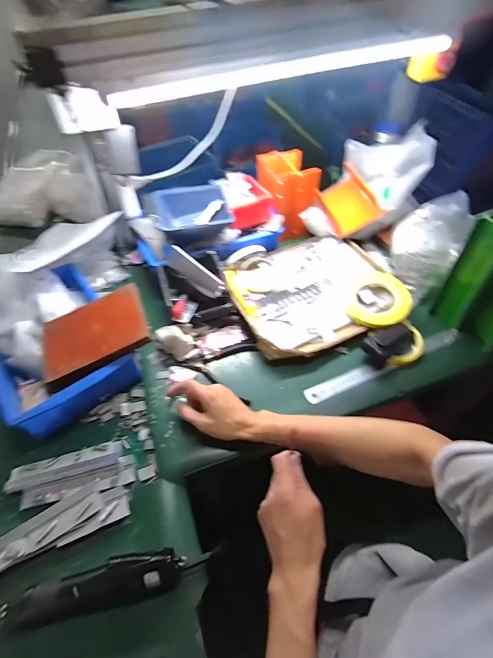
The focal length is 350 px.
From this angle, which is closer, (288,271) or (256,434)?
(256,434)

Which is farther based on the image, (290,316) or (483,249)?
(290,316)

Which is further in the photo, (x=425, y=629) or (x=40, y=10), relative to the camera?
(x=40, y=10)

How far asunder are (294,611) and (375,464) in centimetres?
19.1

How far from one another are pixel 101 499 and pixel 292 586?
0.283 meters

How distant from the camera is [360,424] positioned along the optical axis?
1.522 ft

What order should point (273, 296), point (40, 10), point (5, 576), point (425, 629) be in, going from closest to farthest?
1. point (425, 629)
2. point (40, 10)
3. point (5, 576)
4. point (273, 296)

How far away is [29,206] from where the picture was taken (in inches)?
35.87

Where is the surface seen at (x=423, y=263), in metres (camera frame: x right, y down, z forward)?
(0.346, -0.128, 0.678)

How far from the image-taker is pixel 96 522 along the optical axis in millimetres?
473

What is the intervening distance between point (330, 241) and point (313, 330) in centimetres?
24.9

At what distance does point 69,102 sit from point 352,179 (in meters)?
0.579

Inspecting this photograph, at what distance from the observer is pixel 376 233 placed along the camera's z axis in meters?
0.813

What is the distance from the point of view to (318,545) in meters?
0.389

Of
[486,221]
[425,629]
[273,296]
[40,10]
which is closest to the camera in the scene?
[425,629]

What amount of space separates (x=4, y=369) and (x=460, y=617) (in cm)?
68.0

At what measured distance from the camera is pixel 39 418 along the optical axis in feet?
1.716

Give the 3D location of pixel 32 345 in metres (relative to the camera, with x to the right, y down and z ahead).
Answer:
(-0.365, 0.028, 0.590)

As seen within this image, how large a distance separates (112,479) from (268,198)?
577 millimetres

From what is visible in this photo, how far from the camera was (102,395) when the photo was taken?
1.917 feet

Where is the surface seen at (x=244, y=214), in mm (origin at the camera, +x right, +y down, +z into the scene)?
(-4, -238, 721)

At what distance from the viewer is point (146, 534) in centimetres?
47.2

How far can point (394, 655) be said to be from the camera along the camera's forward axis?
30.0 centimetres
